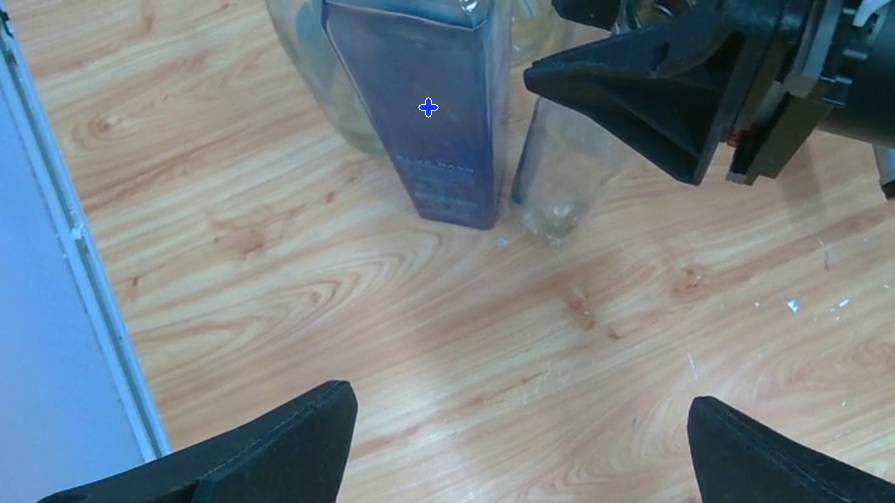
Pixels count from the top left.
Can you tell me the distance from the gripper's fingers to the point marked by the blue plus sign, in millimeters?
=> Around 143 millimetres.
